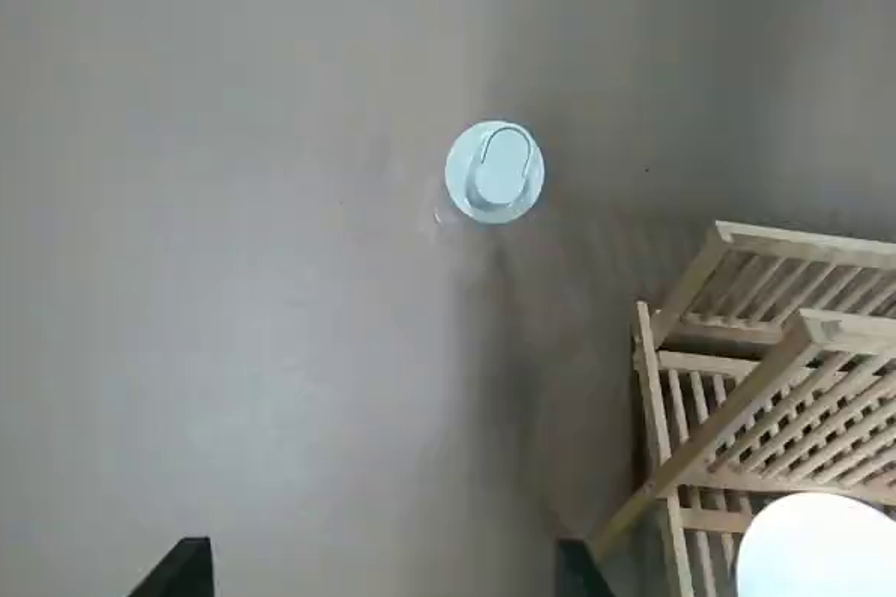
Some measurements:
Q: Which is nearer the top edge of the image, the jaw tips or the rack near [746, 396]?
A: The rack near [746, 396].
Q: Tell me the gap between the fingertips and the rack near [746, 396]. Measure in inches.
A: ~12.4 inches.
